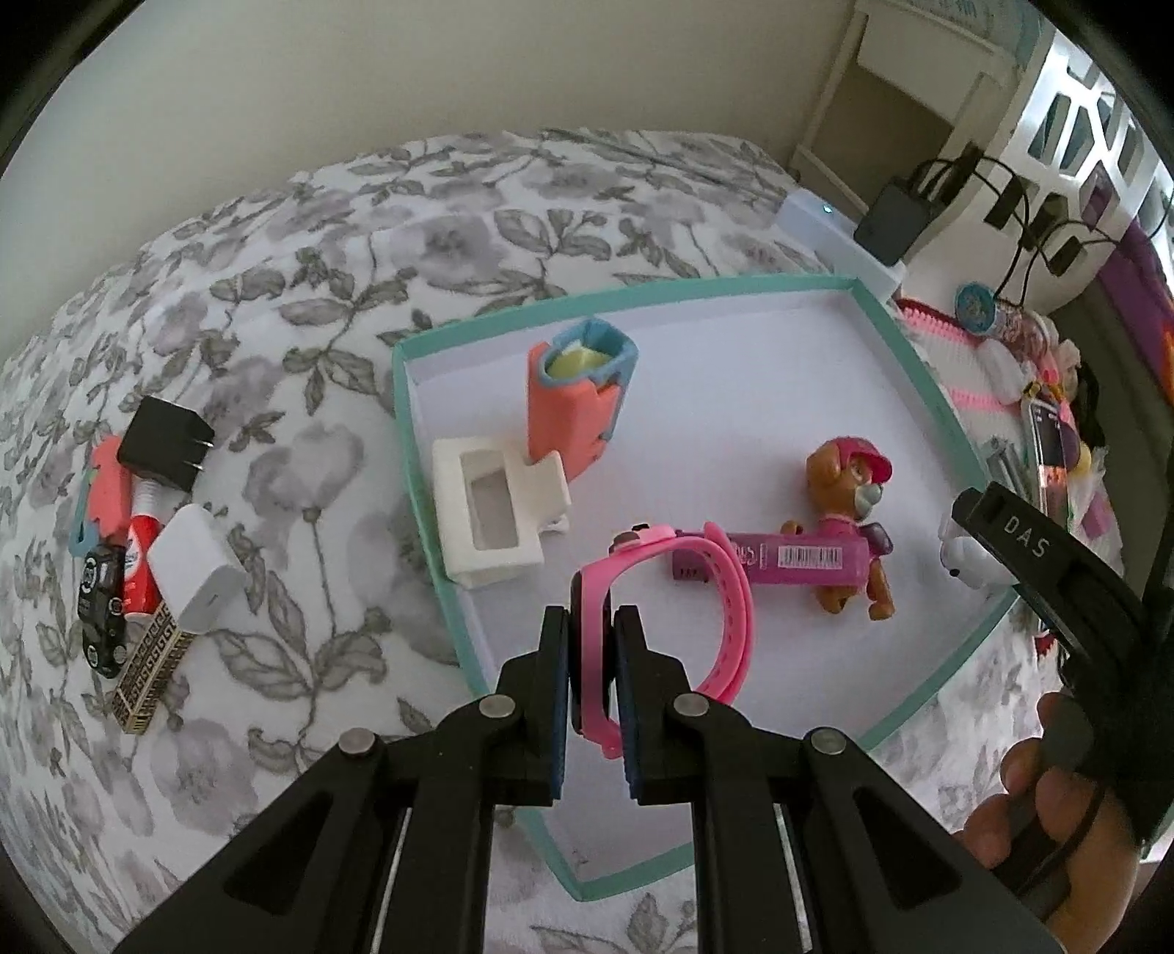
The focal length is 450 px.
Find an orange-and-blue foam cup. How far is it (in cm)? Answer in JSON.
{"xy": [577, 404], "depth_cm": 12.9}
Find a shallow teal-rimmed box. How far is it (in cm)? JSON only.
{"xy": [400, 412], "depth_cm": 15.9}
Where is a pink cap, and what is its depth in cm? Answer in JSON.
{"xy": [855, 449], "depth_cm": 16.6}
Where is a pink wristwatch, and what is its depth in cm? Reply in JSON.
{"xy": [705, 610], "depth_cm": 17.1}
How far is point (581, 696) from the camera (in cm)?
10.7
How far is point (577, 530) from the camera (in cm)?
17.7
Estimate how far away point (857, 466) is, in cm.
16.7
